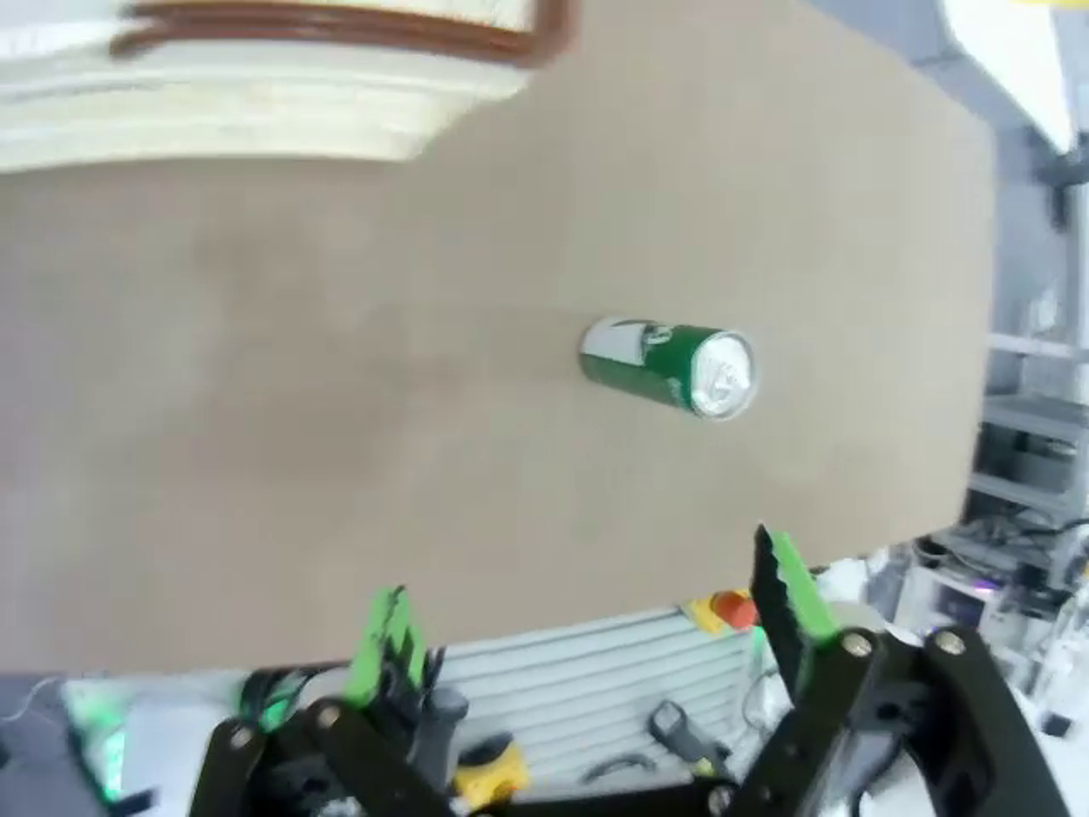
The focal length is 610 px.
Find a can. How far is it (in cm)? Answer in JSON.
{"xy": [698, 370], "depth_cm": 33.4}
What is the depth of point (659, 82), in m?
0.427
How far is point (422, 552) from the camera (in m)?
0.424
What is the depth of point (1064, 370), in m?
3.081
